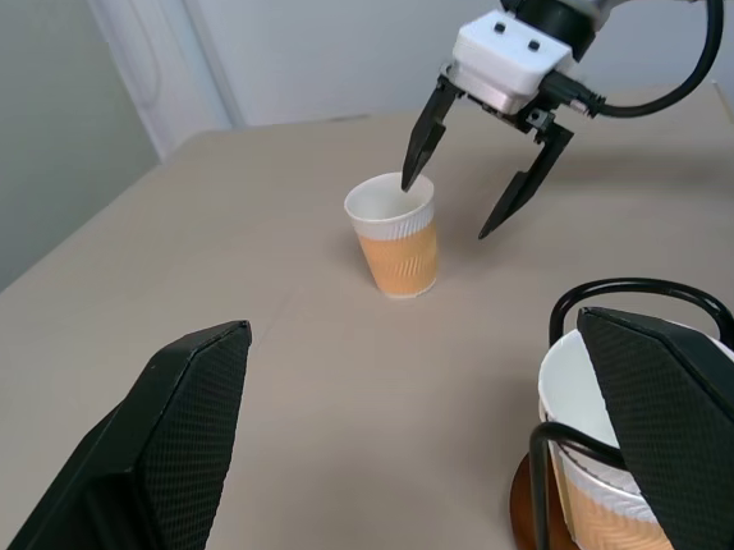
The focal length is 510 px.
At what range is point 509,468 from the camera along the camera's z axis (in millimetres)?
287

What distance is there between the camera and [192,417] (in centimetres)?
7.3

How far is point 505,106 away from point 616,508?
202 millimetres

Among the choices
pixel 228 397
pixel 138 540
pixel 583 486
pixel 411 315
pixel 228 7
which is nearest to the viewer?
pixel 138 540

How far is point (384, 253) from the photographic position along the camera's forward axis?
0.394m

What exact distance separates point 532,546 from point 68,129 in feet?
2.866

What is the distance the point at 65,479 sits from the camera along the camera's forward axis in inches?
2.35

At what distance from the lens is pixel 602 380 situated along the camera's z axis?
9.9cm

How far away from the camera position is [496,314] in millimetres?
379

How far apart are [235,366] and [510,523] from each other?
0.227 m

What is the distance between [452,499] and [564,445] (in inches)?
4.37

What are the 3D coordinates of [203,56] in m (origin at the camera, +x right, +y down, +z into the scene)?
(-0.287, -0.386, 0.873)

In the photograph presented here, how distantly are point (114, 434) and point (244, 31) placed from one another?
897mm

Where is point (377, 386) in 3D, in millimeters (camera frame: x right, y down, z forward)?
(7, 77, 350)

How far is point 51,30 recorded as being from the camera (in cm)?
78.8

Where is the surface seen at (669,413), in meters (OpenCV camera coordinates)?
(0.045, 0.021, 0.075)

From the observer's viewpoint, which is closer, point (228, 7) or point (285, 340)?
point (285, 340)

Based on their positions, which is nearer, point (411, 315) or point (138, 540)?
point (138, 540)

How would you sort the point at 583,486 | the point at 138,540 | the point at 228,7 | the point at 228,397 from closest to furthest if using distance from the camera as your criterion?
the point at 138,540
the point at 228,397
the point at 583,486
the point at 228,7

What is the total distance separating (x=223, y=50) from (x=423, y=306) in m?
0.682

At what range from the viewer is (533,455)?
0.200 meters

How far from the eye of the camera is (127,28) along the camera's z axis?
2.822ft

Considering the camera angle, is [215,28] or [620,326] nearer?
[620,326]
